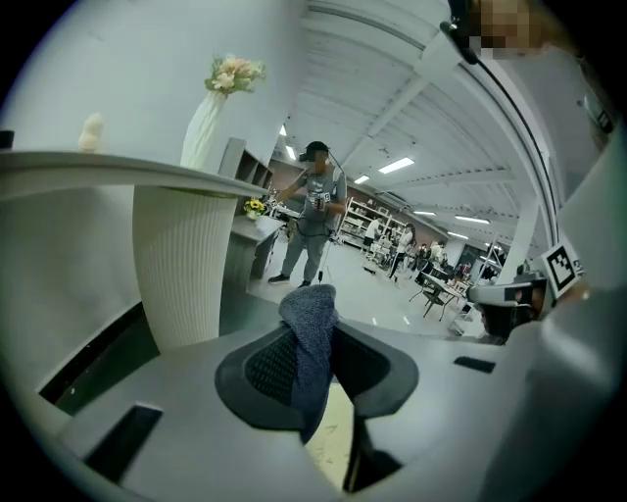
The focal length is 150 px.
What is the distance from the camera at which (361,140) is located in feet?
8.597

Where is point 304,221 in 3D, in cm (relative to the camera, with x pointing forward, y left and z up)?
(160.3, 7.8, 31.1)

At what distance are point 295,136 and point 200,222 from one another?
4.641 metres

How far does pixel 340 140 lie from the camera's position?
3148 millimetres

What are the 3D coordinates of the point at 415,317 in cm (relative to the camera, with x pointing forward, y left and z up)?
(219.9, -188.3, -122.4)

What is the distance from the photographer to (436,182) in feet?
8.982

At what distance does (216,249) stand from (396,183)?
218.48 inches

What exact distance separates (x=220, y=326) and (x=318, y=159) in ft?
4.905

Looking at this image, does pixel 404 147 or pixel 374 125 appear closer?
pixel 374 125

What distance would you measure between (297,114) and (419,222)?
17.306ft

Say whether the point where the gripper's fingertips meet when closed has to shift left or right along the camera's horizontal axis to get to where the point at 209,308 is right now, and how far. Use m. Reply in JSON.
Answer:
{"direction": "left", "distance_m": 0.335}

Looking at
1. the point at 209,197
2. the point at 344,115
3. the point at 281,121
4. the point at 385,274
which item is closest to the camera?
the point at 209,197

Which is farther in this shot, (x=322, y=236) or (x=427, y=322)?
(x=427, y=322)

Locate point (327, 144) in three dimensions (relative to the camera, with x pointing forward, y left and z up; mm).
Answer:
(3590, -456, 2913)

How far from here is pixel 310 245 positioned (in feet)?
5.400

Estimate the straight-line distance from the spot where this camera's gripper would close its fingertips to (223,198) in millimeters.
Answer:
339

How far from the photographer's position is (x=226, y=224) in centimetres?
36.3

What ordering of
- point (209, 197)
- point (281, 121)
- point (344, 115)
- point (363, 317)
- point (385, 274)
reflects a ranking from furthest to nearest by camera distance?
point (385, 274) → point (344, 115) → point (363, 317) → point (281, 121) → point (209, 197)

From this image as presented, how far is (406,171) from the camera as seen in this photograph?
328.0 cm

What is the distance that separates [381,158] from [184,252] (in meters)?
4.251

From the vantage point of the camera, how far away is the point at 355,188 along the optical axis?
4.917m

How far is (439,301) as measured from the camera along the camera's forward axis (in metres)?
2.240

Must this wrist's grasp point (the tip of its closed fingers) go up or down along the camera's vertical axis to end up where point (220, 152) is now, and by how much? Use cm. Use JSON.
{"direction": "up", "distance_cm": 68.7}

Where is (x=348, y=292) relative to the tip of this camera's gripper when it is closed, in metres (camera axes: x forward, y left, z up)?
(2.202, -0.593, -0.653)

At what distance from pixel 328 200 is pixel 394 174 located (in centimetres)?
388.6

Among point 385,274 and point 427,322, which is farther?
point 385,274

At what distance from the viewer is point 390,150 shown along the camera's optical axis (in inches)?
106.11
